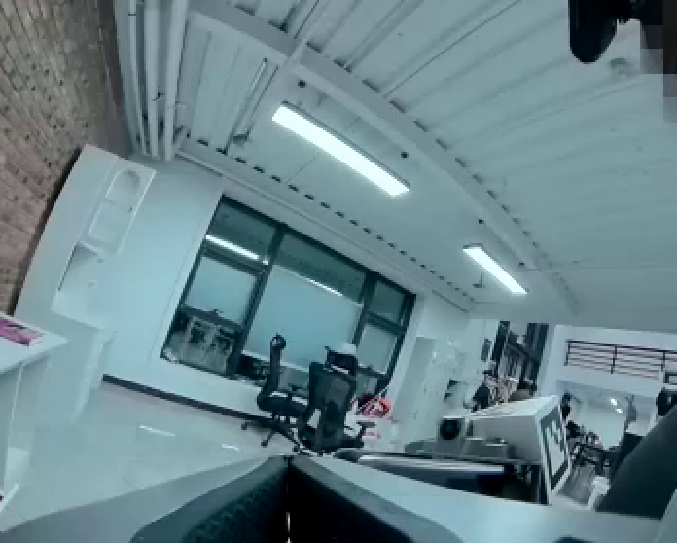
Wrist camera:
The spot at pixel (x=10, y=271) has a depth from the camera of 4 ft.
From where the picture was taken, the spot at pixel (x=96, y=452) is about 4 ft away.
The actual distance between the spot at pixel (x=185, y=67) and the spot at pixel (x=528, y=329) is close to 21 ft.
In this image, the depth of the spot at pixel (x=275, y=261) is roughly 14 ft.
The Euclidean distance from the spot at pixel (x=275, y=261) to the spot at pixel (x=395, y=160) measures 7 ft.
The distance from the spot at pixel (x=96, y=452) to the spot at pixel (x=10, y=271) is 5 ft.
